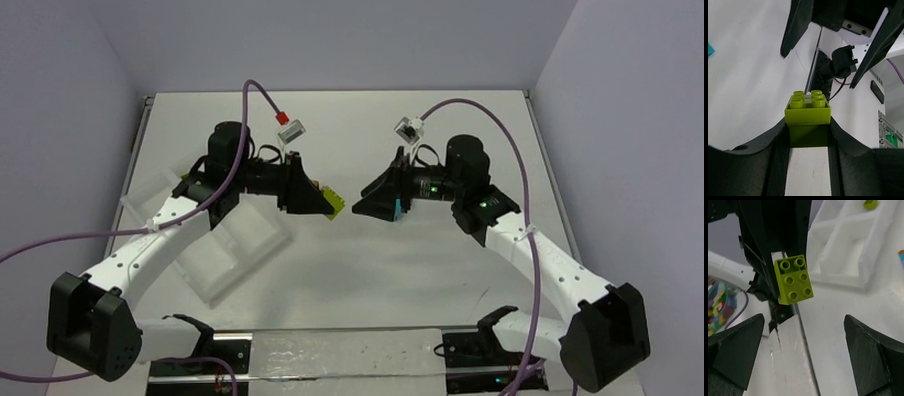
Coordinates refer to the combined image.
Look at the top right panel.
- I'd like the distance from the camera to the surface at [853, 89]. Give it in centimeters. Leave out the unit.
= 75.2
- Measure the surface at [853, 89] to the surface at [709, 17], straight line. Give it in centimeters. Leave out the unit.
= 60.4
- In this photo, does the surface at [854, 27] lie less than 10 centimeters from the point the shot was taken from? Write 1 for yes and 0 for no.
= 0
